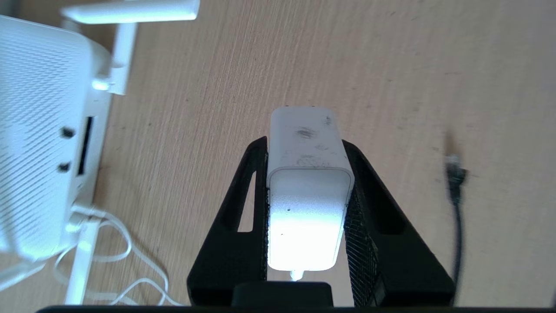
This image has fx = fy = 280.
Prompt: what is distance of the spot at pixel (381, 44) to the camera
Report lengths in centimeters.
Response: 25.3 centimeters

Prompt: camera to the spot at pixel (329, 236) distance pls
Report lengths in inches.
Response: 4.3 inches

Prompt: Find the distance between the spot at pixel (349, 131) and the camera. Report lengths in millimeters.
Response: 257 millimeters

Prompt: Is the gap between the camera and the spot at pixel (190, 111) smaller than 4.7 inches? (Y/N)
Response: N

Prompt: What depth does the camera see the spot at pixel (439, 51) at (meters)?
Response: 0.247 meters

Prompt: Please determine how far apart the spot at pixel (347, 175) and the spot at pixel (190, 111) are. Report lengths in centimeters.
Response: 21.4 centimeters

